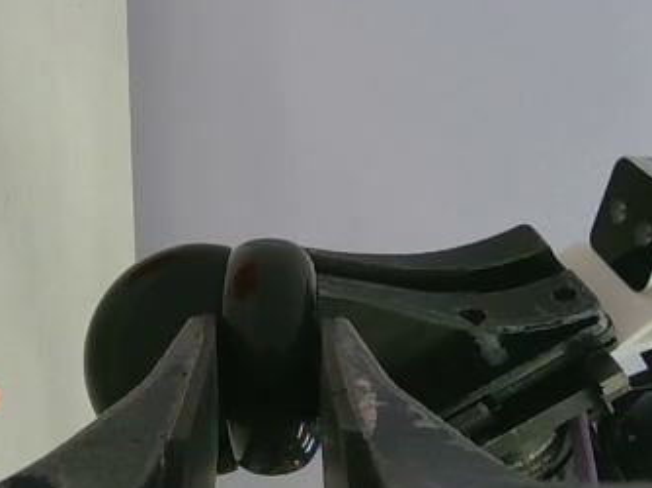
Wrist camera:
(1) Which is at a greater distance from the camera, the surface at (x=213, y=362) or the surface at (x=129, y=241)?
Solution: The more distant is the surface at (x=129, y=241).
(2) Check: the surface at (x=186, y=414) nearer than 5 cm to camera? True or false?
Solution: False
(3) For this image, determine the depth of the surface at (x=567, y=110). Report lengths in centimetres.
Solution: Maybe 86.9 cm.
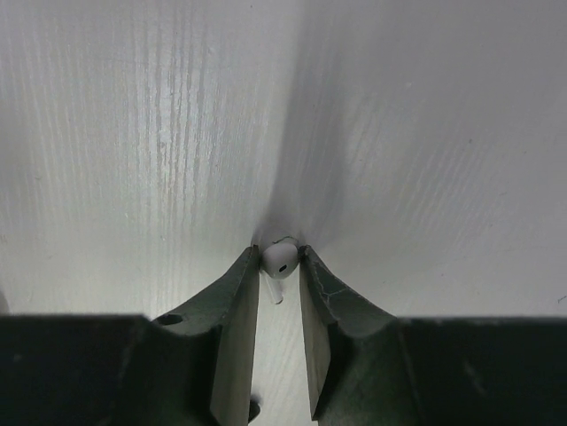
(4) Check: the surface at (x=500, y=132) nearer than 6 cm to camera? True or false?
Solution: False
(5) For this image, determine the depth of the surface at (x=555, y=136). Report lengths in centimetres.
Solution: Maybe 12.6 cm.
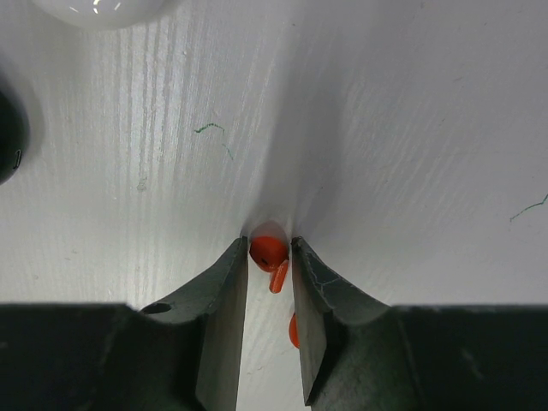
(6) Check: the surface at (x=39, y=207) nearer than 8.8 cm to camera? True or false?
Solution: False
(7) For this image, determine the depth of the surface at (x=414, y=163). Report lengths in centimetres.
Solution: Maybe 12.9 cm.
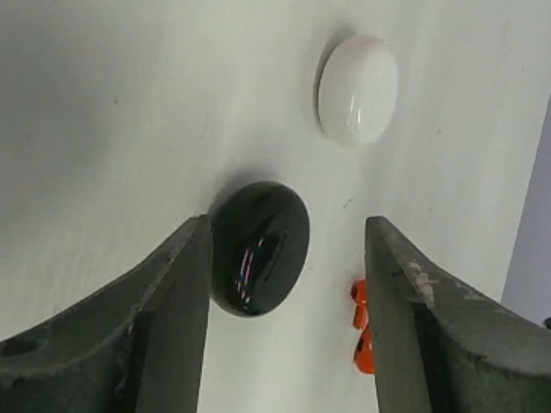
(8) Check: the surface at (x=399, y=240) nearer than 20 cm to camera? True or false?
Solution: True
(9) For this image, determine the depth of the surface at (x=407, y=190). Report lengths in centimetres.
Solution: Maybe 36.2 cm.
